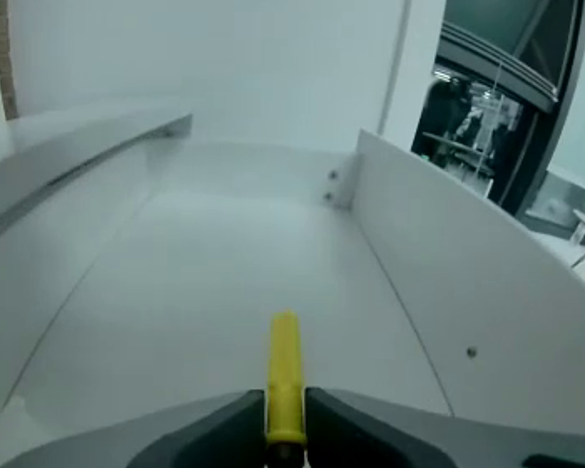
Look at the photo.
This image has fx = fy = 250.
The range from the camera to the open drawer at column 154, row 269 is 20 centimeters.
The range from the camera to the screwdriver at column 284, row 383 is 10 centimeters.
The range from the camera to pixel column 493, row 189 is 117 centimeters.
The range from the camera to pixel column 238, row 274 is 21 centimeters.
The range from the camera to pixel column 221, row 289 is 19 centimeters.
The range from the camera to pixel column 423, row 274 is 18 centimeters.
